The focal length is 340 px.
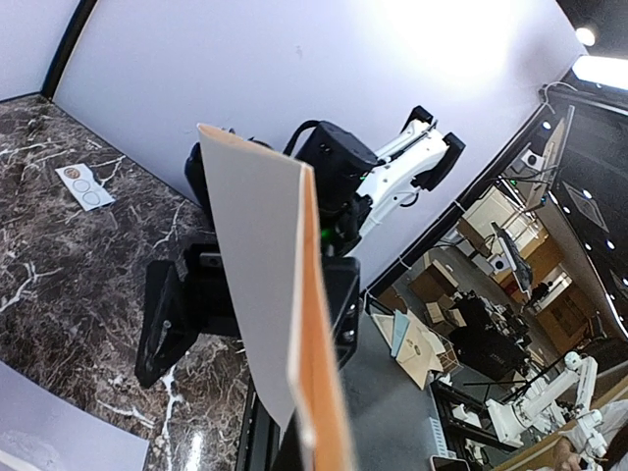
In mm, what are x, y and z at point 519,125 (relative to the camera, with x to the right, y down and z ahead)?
(508, -265, 659)

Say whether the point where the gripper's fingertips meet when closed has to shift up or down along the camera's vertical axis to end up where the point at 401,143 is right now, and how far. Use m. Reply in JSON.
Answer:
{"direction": "up", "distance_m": 0.174}

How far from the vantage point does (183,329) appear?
20.7 cm

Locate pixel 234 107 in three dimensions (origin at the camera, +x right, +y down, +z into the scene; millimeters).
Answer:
(-154, -278, 679)

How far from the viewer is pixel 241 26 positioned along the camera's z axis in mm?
599

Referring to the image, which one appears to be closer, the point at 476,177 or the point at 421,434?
the point at 421,434

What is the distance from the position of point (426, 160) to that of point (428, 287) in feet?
11.542

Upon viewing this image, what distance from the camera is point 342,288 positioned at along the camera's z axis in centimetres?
18.2

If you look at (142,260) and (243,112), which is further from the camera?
(243,112)

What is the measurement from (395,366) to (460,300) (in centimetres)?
319.8

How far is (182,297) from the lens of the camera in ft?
0.675

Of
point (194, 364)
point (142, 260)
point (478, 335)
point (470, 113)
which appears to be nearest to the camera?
point (194, 364)

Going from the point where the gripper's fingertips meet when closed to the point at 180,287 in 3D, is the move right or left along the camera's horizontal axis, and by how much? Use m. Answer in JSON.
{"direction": "left", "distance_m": 0.083}

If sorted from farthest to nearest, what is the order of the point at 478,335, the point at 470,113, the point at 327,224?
1. the point at 478,335
2. the point at 470,113
3. the point at 327,224

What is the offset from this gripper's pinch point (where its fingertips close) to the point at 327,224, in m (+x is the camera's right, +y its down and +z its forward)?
(0.017, -0.065, 0.209)

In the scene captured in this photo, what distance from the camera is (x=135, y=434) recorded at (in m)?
0.289

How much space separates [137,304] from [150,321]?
0.293 meters

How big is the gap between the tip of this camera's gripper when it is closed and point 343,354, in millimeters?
114

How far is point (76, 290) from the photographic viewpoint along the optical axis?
1.196 feet

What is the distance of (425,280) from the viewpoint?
11.970ft

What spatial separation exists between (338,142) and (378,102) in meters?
0.488

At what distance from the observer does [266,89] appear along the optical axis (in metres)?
0.662

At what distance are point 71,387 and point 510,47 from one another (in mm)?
973

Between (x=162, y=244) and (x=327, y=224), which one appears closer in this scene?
(x=327, y=224)

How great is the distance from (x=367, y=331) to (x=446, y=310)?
3128 mm

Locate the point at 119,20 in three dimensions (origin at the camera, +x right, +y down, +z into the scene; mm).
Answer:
(-429, -497, 581)

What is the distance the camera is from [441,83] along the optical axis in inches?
25.03
